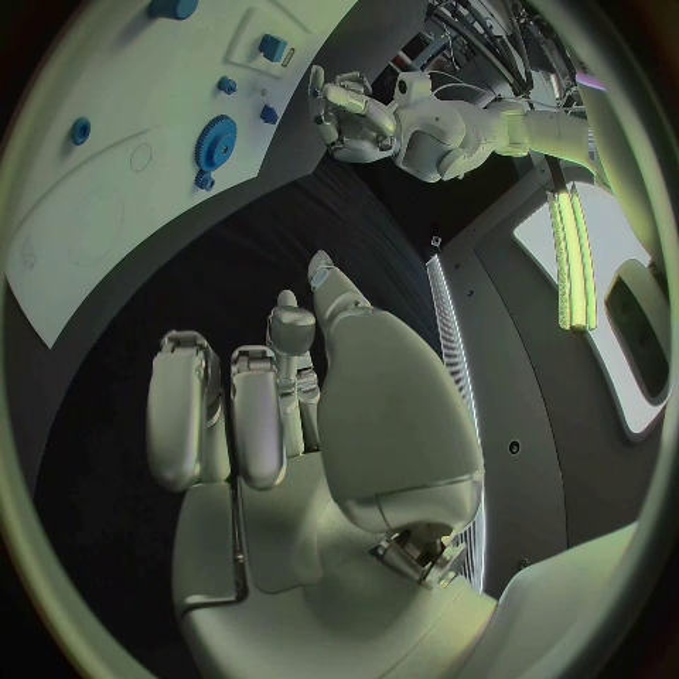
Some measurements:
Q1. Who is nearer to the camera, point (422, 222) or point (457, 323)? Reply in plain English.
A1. Point (457, 323), by the look of it.

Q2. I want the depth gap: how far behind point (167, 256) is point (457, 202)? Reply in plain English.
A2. My estimate is 2.08 meters.

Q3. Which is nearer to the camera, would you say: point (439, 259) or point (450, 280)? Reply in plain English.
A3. The closer one is point (450, 280).

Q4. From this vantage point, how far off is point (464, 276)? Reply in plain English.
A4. 2.01 meters, roughly.

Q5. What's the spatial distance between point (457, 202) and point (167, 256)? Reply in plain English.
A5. About 3.40 meters, straight-line.

